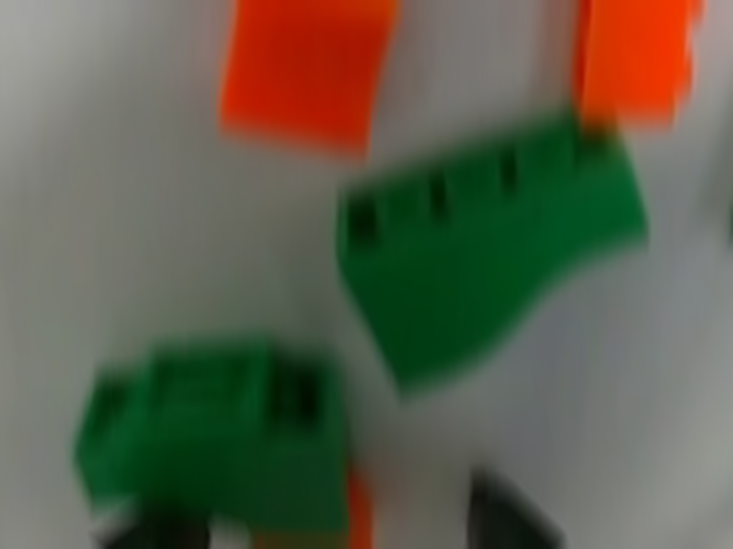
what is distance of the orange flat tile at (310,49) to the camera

roughly 10.5 centimetres

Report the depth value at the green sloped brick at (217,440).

roughly 12.4 centimetres

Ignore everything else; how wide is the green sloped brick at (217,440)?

roughly 2.3 centimetres

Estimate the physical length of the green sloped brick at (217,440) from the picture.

roughly 3.5 centimetres

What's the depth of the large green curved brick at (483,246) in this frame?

roughly 10.8 centimetres

